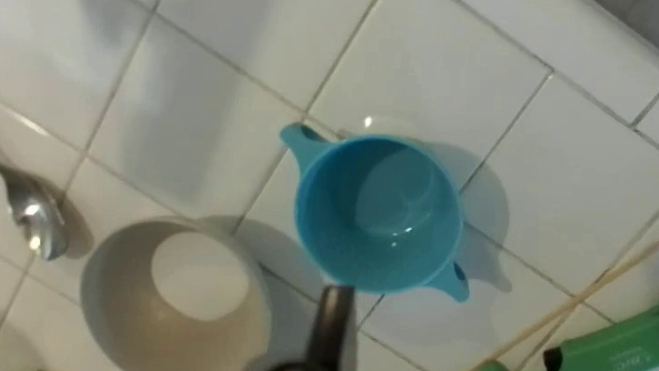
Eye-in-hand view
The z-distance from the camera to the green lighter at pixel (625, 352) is 42 cm.
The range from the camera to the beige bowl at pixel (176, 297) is 49 cm.
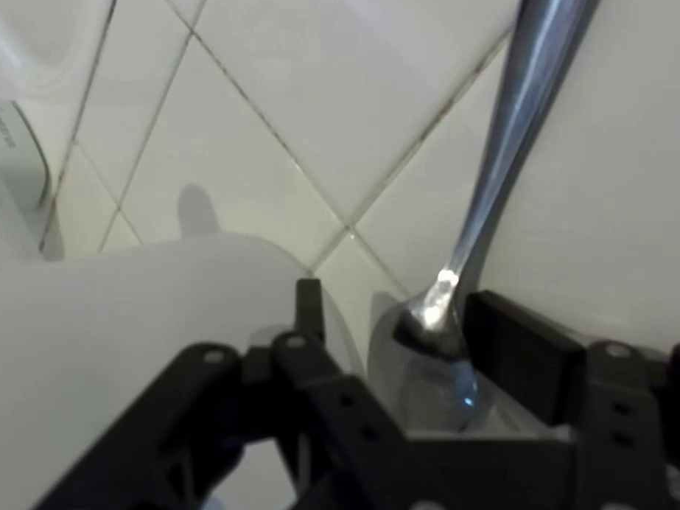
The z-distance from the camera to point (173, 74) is 23 cm.
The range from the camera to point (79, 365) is 13 cm.
